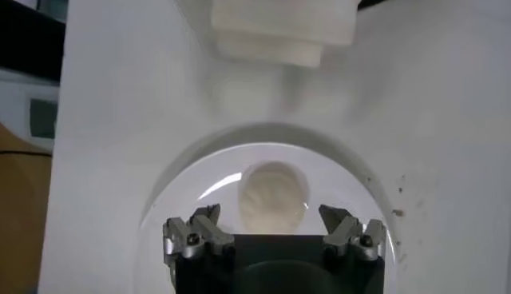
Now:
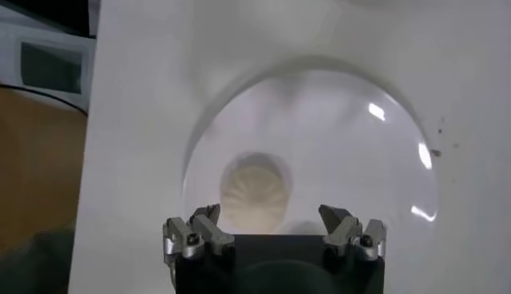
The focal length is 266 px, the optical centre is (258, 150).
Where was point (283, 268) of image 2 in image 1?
on the gripper
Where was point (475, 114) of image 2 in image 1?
[437, 171]
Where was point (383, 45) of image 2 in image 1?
[332, 108]
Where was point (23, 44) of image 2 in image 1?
[32, 100]
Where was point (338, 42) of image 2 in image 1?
[286, 109]
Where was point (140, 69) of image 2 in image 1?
[95, 147]
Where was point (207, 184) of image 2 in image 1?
[158, 258]
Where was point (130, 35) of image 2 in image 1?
[86, 117]
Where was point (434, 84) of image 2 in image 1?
[390, 142]
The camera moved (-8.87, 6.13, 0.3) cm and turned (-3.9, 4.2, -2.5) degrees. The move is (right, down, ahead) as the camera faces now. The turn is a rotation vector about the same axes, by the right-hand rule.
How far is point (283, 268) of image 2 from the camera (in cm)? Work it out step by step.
In image 1: it moves with the camera, so can't triangulate
Depth by eye ≈ 13.1 cm
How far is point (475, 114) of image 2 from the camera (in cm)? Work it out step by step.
In image 1: (437, 171)
Lens distortion: small
Corrected for the turn = (437, 171) rotated by (3.9, -4.2, 2.5) degrees = (409, 159)
Disparity in x = 409 - 475 = -66 px
Pixels from centre = 409 - 258 = 151 px
Depth = (focal length · move right - pixels from centre · move ahead) / disparity = (266 · (-8.87) - 151 · 0.3) / (-66) = (-2359.42 - 45.3) / (-66) = -2404.72 / (-66) = 36.4 cm
